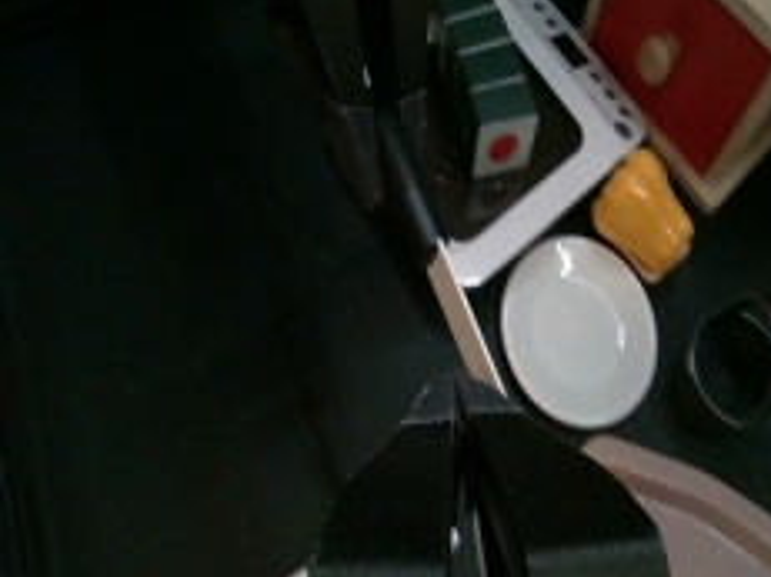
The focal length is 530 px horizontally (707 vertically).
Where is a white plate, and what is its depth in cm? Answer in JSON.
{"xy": [575, 325], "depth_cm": 33.4}
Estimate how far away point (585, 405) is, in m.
0.316
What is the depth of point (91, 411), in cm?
31.7
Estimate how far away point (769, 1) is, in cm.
31.0
